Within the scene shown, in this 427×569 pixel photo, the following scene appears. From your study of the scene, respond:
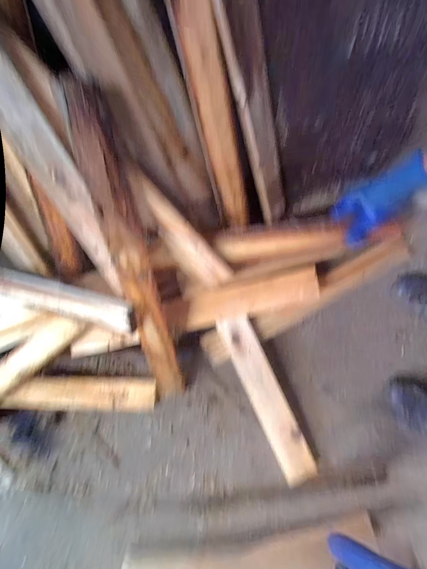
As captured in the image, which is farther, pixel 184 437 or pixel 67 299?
pixel 184 437

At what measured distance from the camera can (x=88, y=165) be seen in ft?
0.985

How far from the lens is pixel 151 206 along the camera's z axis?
35.5 centimetres

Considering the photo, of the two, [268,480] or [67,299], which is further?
[268,480]

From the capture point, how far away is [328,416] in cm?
50.7

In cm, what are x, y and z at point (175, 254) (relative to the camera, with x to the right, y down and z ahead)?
(-6.3, -5.0, 40.5)

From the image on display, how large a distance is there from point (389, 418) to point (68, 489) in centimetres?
65.4

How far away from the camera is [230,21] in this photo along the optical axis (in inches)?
11.51

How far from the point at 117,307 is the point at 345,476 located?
53.3 cm

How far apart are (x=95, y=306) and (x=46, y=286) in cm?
10.9

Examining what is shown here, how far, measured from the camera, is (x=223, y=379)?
1.704 ft

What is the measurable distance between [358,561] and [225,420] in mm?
264

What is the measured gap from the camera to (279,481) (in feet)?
1.577

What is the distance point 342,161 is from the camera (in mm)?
528

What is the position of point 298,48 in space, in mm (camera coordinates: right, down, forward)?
(144, -400, 416)

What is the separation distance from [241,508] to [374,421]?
0.315m

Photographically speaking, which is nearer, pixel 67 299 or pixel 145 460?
pixel 67 299

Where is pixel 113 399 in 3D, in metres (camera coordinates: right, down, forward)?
(-0.197, 0.229, 0.486)

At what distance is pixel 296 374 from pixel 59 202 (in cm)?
52.5

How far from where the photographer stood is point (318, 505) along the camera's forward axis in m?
0.467

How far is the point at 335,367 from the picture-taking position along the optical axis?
526 millimetres
